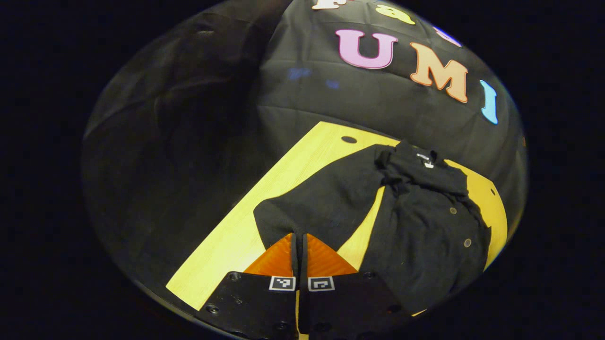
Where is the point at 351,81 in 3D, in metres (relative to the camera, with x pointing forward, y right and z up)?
(0.544, 0.224, 0.474)

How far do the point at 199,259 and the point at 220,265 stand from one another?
0.032 metres

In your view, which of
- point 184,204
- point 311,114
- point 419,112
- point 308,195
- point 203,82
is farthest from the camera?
point 311,114

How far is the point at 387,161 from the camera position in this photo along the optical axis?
12.32 inches

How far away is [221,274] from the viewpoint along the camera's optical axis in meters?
0.112

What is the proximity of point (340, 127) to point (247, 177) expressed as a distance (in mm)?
591

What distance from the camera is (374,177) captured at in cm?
27.0

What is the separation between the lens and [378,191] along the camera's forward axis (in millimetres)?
250

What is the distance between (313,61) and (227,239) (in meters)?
0.836

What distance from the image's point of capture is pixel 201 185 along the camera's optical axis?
18.10 inches

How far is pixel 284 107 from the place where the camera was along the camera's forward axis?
2.399ft

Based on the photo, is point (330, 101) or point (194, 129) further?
point (330, 101)

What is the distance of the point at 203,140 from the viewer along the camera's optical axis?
1.376 feet

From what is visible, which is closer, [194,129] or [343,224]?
[343,224]

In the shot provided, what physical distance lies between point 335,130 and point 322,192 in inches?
13.60

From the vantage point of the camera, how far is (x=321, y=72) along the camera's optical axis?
22.41 inches

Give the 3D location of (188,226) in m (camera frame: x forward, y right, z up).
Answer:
(0.384, -0.412, -0.225)

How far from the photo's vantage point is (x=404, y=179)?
0.258 metres

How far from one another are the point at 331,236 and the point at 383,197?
0.128 metres

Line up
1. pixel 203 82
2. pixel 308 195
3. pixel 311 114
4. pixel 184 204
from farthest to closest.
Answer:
1. pixel 311 114
2. pixel 184 204
3. pixel 203 82
4. pixel 308 195

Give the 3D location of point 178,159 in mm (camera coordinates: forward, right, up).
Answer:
(328, -366, 40)

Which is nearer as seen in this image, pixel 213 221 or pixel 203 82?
pixel 203 82

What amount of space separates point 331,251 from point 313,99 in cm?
74.0
